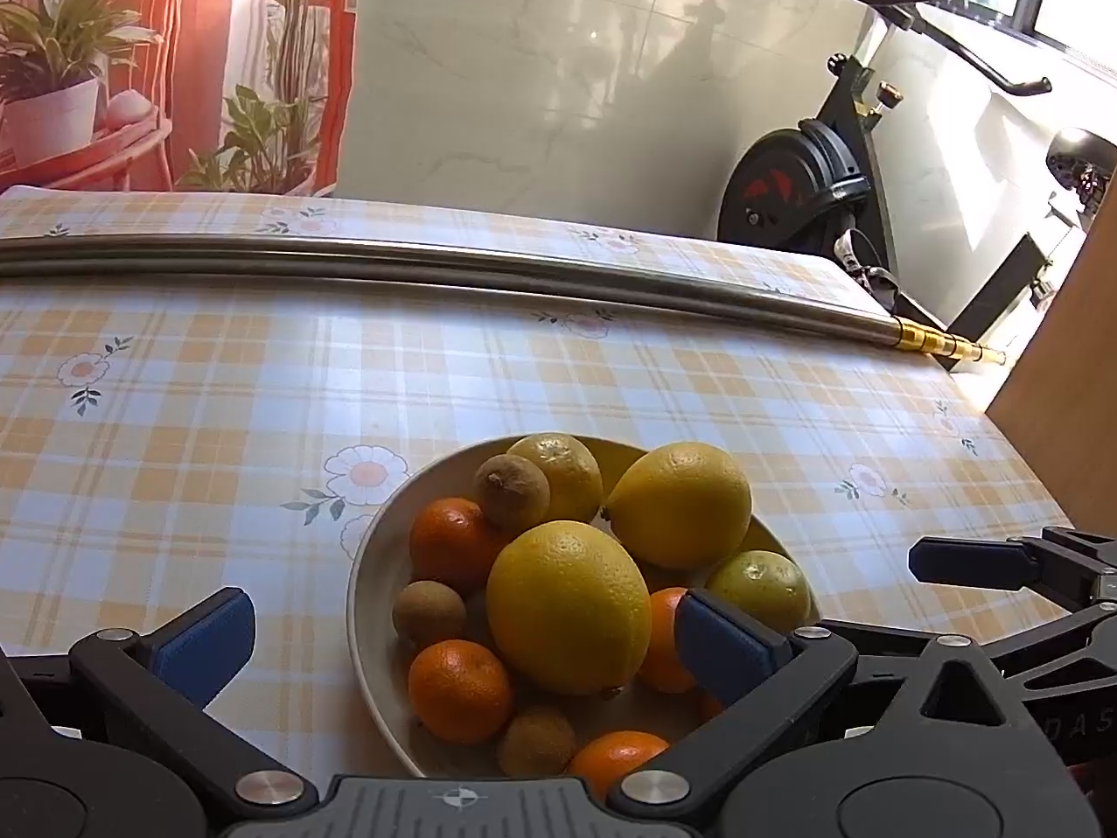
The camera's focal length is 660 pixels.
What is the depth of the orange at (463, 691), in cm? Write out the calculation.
Real span: about 3.3 cm
Edge pixels: (408, 691), (512, 691)
Apparent span = 512 - 408 = 104 px
Distance = focal length * real span / apparent span = 660 * 3.3 / 104 = 20.9 cm
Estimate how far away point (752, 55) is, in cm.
131.6
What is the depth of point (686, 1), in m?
1.223
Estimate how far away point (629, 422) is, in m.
0.366
